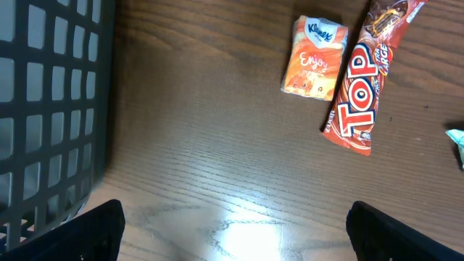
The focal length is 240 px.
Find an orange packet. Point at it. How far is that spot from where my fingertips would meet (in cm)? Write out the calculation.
Where the fingertips would meet: pixel (231, 214), depth ≈ 9.5 cm
Orange packet: pixel (320, 35), depth ≈ 22.4 cm
Forward = object depth - fingertip depth = 22.4 - 9.5 = 12.9 cm
Right of the fingertips ≈ 8.3 cm
Down from the fingertips ≈ -12.5 cm
Straight-line distance = √(forward² + right² + down²) = √(12.9² + 8.3² + (-12.5)²) = 19.8 cm
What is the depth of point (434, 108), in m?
0.254
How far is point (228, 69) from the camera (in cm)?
26.6
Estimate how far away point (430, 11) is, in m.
0.242
